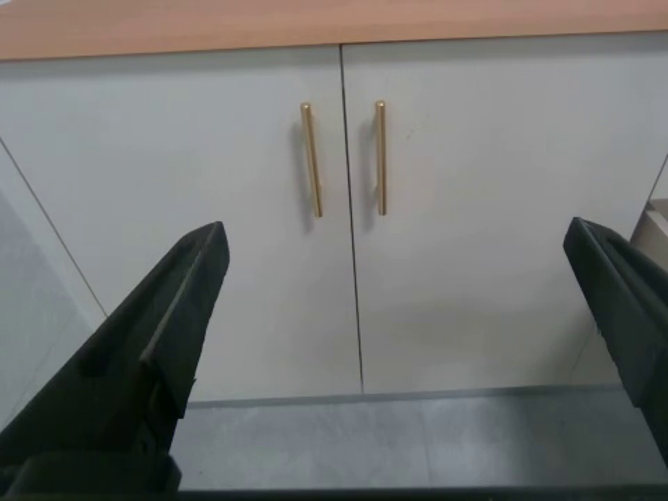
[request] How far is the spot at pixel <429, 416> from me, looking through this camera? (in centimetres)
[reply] about 99.7 centimetres
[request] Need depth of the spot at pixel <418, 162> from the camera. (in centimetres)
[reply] about 56.8 centimetres
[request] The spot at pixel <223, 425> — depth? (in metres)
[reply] about 1.031 metres
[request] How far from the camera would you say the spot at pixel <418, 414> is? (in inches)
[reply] about 39.6 inches
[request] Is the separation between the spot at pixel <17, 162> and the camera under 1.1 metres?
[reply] yes
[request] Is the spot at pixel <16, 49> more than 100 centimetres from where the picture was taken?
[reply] no
